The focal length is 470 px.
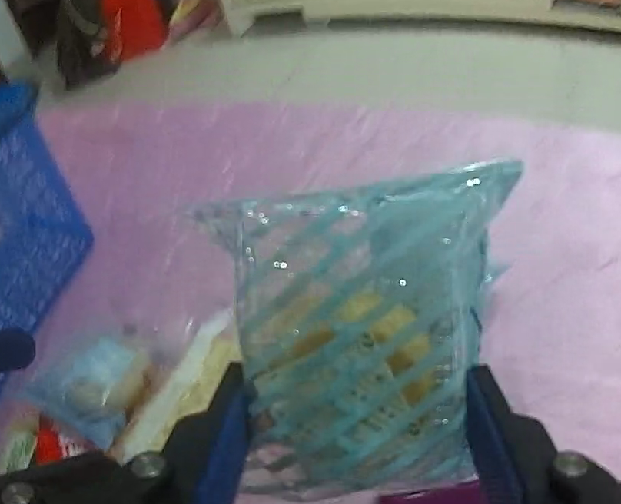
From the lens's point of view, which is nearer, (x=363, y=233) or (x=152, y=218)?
(x=363, y=233)

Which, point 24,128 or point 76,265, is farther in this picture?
point 76,265

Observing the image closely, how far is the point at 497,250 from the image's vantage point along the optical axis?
0.824 feet

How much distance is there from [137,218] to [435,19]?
1261mm

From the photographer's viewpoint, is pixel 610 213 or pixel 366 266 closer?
pixel 366 266

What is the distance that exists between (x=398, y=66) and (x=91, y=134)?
0.900 meters

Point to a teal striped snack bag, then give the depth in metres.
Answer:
[364, 321], 0.101 metres

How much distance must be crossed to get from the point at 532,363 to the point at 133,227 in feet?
0.971

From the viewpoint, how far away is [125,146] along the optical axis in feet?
1.441

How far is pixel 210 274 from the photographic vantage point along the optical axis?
299 mm

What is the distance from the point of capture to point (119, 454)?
21.2 cm

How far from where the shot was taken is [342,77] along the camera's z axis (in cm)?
118.9

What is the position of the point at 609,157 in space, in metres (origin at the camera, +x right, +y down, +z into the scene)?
(0.201, -0.066, 0.269)

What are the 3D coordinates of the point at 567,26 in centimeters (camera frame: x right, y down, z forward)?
(73.5, -66.8, 111.6)

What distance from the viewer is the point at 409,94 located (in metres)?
1.070

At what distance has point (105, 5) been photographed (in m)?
1.545

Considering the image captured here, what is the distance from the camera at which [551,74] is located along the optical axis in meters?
0.990

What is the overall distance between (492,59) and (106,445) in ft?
3.932
